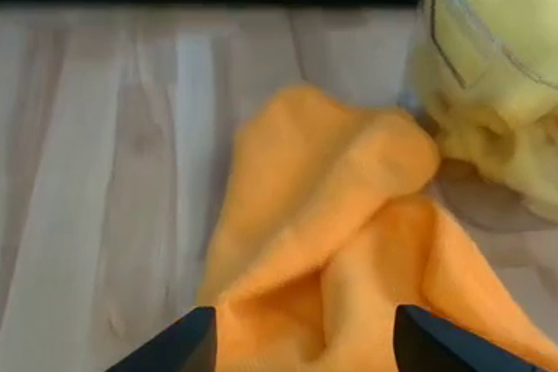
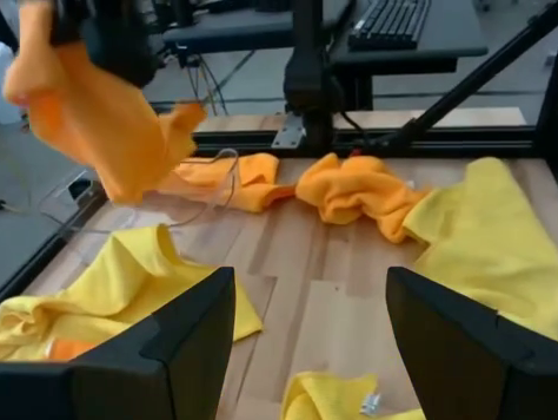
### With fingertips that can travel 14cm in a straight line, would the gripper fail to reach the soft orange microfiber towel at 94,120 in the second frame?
yes

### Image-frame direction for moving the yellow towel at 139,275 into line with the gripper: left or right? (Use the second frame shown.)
right

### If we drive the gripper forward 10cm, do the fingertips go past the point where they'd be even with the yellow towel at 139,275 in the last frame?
no

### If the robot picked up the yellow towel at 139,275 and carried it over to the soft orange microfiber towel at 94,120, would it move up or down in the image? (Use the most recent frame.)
up

